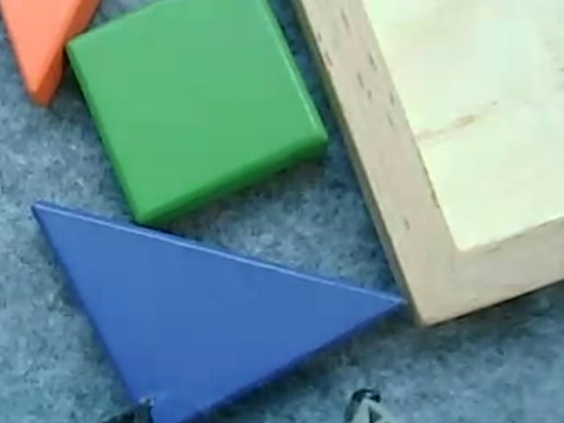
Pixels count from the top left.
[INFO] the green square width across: 0.035 m
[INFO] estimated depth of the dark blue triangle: 0.123 m
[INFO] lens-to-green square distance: 0.126 m
